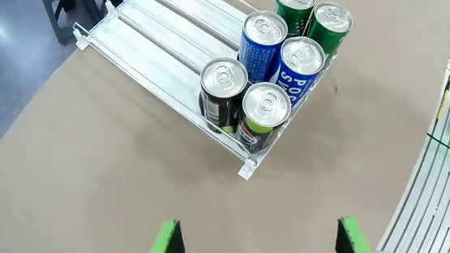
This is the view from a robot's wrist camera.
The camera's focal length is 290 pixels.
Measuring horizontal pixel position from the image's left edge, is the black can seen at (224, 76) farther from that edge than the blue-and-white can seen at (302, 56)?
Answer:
No.
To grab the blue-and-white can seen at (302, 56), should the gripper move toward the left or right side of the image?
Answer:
Right.
